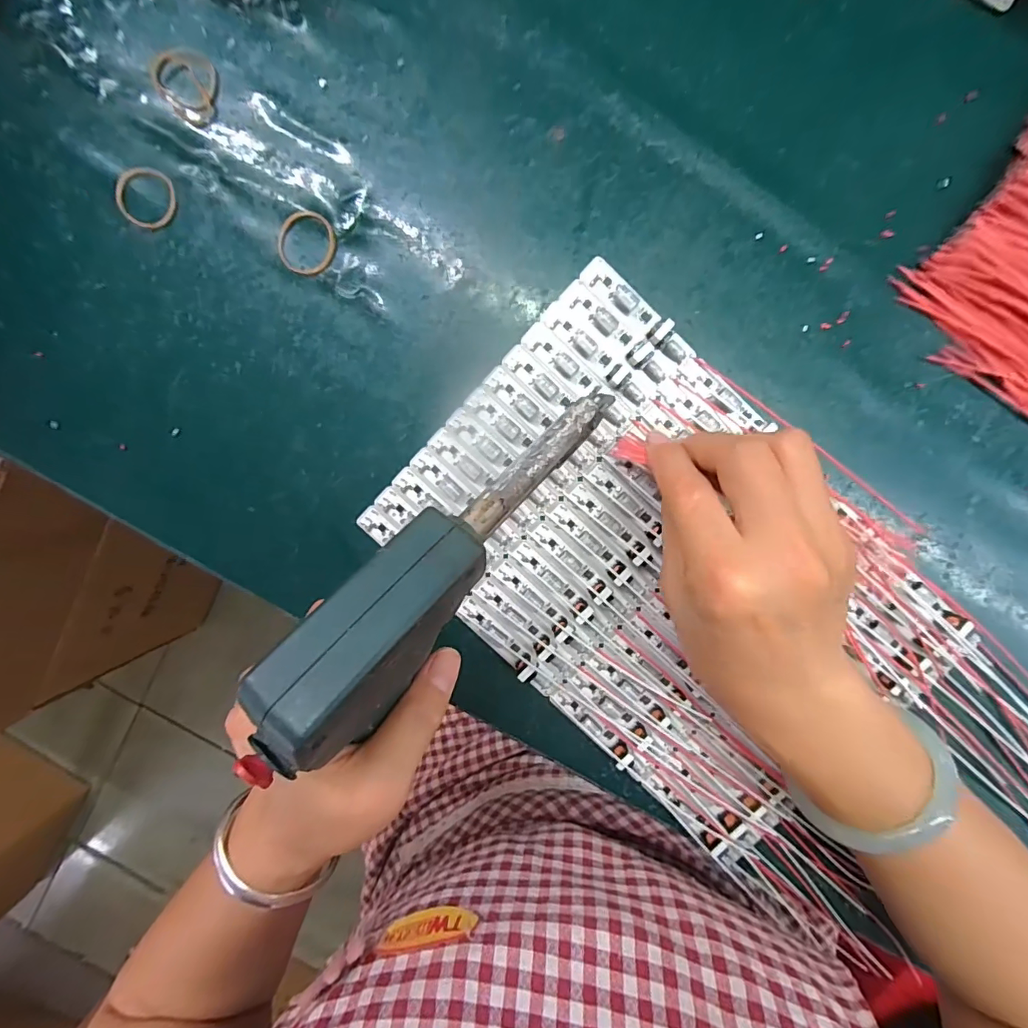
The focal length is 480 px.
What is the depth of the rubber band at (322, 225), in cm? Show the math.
Edges: (306, 209), (306, 277)
Actual size ≈ 3.6 cm
Size in pixels = 277 - 209 = 68 px
Distance from the camera = focal length · actual size / size in pixels = 480 · 3.6 / 68 = 25.4 cm
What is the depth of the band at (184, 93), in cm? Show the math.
Edges: (190, 51), (190, 124)
Actual size ≈ 3.8 cm
Size in pixels = 124 - 51 = 73 px
Distance from the camera = focal length · actual size / size in pixels = 480 · 3.8 / 73 = 25.0 cm
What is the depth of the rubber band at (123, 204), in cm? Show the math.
Edges: (145, 167), (146, 231)
Actual size ≈ 3.4 cm
Size in pixels = √((146 - 145)² + (231 - 167)²) = 64 px
Distance from the camera = focal length · actual size / size in pixels = 480 · 3.4 / 64 = 25.5 cm
